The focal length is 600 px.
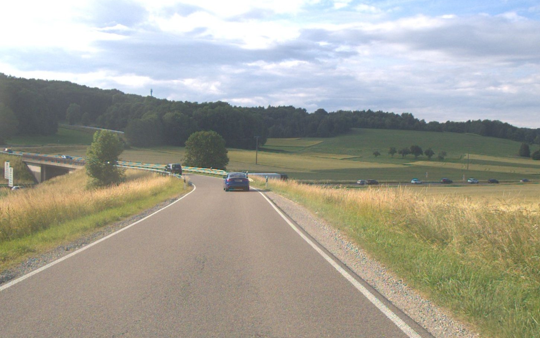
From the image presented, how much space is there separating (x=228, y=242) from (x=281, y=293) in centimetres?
600

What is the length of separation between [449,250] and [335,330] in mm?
7966

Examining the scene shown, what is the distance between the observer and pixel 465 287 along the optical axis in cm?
788

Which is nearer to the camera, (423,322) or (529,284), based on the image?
(423,322)

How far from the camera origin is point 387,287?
8.85m

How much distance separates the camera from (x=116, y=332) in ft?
19.5

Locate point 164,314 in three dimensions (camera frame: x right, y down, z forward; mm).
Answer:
(-1173, 1542, 6635)

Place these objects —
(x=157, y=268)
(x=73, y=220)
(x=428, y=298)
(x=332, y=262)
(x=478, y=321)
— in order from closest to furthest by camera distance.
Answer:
(x=478, y=321) → (x=428, y=298) → (x=157, y=268) → (x=332, y=262) → (x=73, y=220)

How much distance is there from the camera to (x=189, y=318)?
21.1ft

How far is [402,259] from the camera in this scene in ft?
37.2

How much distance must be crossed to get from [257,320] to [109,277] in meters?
3.35

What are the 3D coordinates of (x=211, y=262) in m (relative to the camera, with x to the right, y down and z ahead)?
(-1.02, 1.57, 10.54)

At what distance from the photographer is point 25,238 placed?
13899 millimetres

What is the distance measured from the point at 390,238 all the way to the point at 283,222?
5.98 m

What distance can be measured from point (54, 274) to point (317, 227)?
10.8 m

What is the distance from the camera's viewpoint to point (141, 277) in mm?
9049

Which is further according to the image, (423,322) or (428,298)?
(428,298)

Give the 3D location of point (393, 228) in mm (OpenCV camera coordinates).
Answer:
(3693, 1692, 18124)

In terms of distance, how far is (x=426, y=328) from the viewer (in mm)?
6258

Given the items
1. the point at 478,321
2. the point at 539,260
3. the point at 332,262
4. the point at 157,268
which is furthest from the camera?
the point at 332,262

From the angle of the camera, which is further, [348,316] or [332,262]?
[332,262]

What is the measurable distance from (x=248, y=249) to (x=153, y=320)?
6.28 m

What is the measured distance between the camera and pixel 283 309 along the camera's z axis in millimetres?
6917
